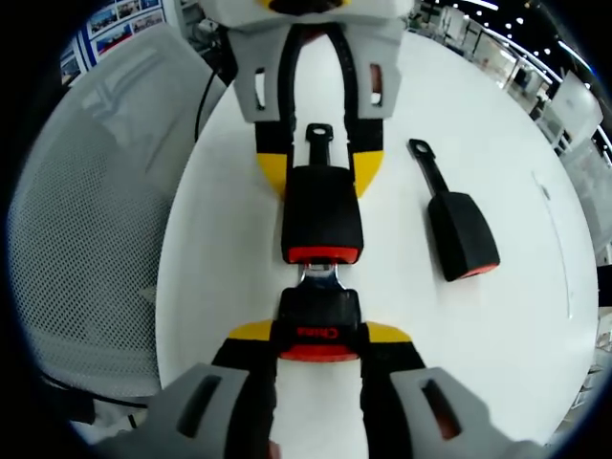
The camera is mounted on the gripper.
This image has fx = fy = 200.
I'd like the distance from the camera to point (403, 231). 6.0 in.
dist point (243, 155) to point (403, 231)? 6.5 in.
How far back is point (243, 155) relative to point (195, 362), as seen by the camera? 2.9 in.
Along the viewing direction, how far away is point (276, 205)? 6.4 in.
